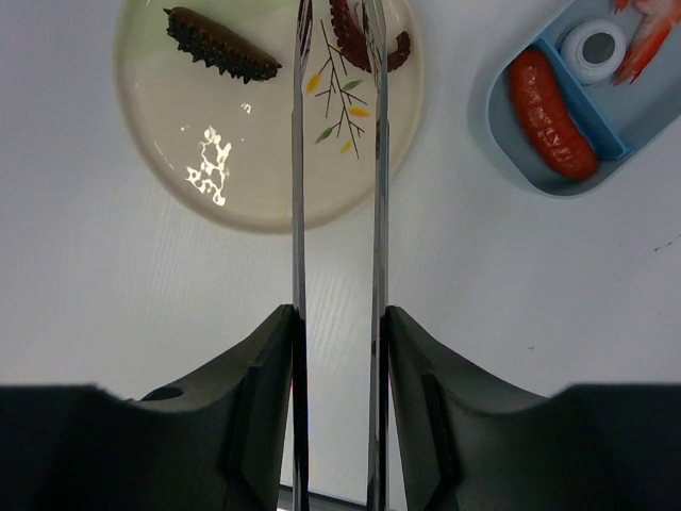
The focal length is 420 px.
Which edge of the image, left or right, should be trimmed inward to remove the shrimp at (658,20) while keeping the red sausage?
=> Right.
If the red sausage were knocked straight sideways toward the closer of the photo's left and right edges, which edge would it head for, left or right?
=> Right.
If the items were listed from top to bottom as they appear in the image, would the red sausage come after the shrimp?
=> Yes.
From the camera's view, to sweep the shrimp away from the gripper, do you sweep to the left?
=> No.
